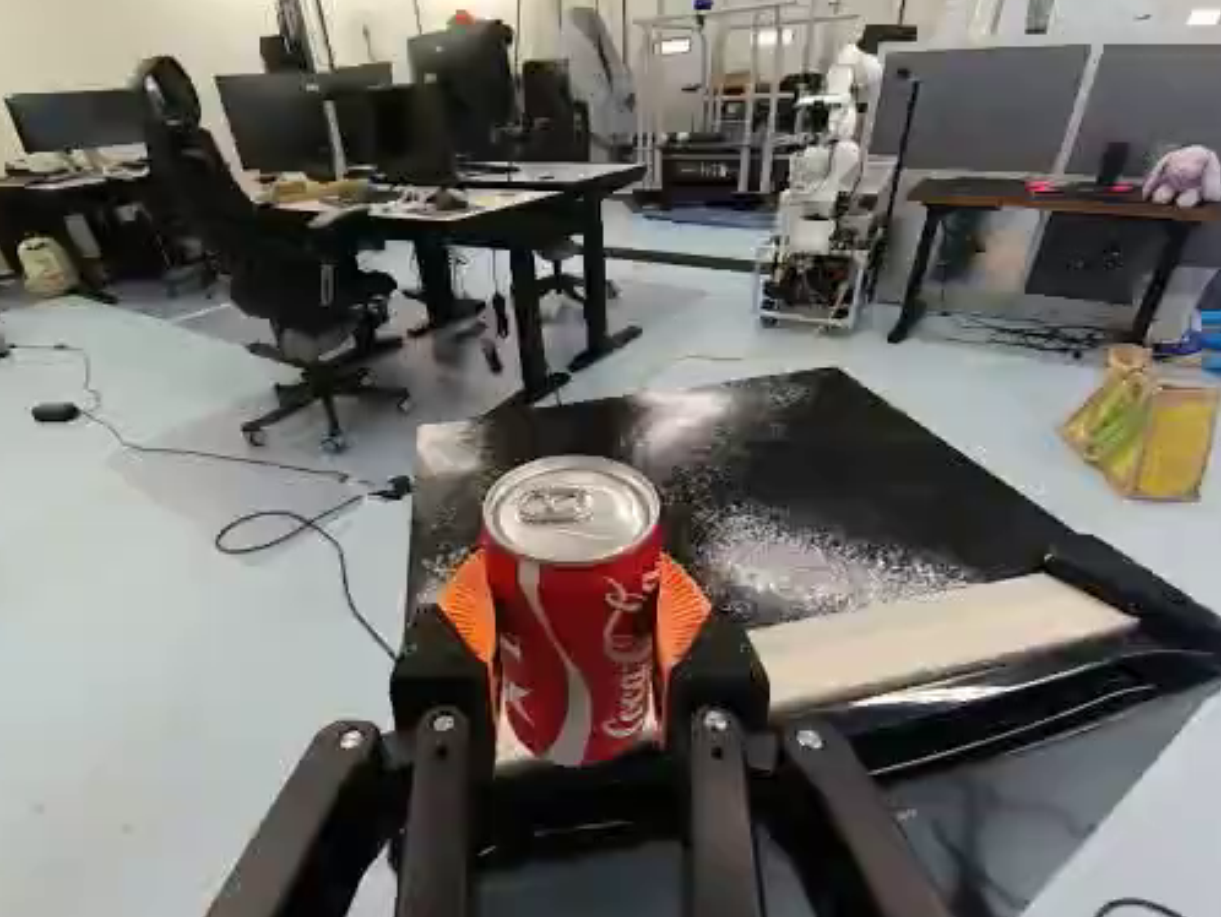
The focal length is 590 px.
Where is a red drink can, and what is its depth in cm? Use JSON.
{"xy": [574, 616], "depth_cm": 17.7}
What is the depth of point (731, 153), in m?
5.320
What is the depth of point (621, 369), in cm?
269.8
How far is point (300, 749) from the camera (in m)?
1.148
